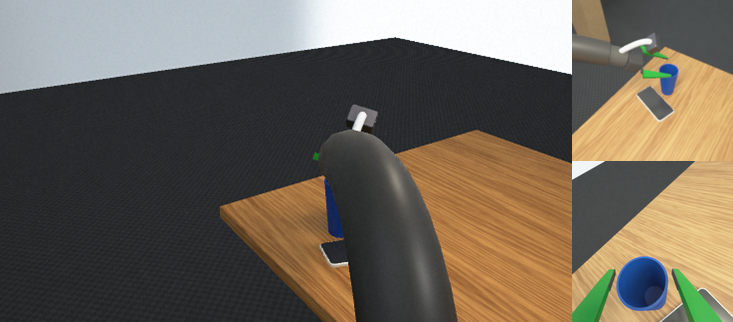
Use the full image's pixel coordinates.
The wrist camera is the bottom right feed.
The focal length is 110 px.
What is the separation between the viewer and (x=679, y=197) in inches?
16.77

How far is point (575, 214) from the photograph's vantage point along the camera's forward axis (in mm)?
1981

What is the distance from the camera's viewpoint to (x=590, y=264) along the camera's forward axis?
0.308 meters

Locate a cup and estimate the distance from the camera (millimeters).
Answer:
[642,284], 213 millimeters

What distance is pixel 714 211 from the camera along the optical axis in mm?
347

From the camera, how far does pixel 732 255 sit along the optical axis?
25.5 centimetres

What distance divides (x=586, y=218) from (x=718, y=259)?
209.0 cm

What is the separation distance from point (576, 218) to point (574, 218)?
0.139 feet

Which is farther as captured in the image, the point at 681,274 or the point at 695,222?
the point at 695,222

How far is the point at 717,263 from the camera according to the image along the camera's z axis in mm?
250

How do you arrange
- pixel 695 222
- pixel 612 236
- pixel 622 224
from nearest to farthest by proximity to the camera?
pixel 695 222, pixel 612 236, pixel 622 224

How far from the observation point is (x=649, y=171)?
2496mm

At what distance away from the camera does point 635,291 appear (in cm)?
18.7

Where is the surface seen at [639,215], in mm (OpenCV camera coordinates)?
(-51, -98, 403)

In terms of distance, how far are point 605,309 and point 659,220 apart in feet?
0.952

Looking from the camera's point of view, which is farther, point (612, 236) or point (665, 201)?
point (612, 236)

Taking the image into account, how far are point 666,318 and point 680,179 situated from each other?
21.10 inches

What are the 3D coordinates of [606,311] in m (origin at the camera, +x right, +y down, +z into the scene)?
(-0.101, 0.152, 0.225)
